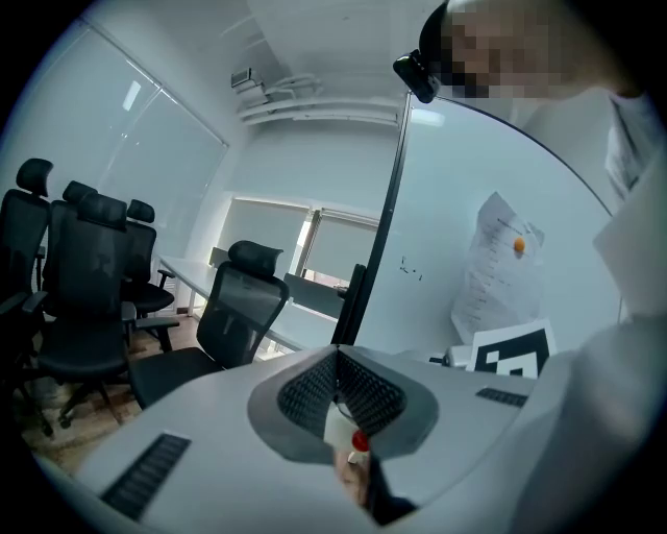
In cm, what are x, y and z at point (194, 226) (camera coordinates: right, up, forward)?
(-172.3, 49.1, 153.8)

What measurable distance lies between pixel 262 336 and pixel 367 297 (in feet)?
2.072

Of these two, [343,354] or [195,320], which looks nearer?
[343,354]

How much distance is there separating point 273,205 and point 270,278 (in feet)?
4.351

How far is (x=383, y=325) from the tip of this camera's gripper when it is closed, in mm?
173

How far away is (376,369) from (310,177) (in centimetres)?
179.6

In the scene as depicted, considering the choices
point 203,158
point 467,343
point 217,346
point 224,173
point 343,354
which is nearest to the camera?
point 343,354

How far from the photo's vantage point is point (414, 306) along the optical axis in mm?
247

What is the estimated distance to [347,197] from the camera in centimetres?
142.6

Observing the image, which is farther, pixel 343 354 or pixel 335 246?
pixel 335 246

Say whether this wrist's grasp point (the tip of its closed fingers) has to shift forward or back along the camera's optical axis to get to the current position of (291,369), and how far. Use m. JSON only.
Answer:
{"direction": "back", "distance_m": 0.038}

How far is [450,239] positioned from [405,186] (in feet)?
0.433

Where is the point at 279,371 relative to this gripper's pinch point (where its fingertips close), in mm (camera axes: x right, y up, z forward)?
(-35, 0, -41)

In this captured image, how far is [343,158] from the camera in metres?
1.469

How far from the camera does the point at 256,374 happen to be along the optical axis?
0.063 meters

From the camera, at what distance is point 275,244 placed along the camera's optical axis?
168.5cm

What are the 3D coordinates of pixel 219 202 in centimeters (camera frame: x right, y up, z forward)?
(-154.2, 85.9, 176.2)

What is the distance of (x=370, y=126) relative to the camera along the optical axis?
144.3 centimetres

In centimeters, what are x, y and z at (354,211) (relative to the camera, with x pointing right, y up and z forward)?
(20.1, 53.3, 145.7)

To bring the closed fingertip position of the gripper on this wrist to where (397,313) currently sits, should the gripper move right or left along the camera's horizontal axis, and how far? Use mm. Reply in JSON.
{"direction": "right", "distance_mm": 101}

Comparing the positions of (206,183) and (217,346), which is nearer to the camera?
(217,346)

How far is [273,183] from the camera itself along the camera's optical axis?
164.0cm

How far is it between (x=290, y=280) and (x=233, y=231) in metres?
1.205

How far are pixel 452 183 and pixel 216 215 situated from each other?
2432 mm

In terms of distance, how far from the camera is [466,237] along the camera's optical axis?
23.6cm

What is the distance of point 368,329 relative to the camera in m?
0.261

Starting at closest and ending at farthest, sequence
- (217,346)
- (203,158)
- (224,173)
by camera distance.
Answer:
(217,346), (203,158), (224,173)
